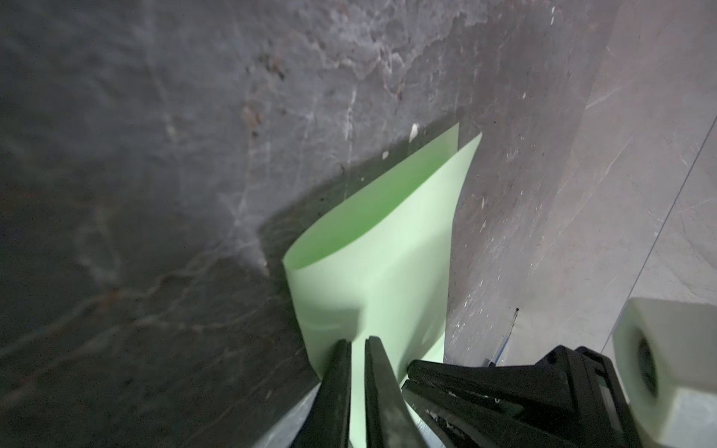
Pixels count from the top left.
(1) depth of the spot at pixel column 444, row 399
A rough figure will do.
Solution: 13 cm
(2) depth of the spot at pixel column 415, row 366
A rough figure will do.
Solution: 15 cm
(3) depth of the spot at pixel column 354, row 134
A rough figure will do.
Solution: 7 cm
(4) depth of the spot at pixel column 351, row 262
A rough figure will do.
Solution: 8 cm
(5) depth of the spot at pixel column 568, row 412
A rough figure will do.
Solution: 12 cm
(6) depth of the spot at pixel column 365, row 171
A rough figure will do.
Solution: 8 cm
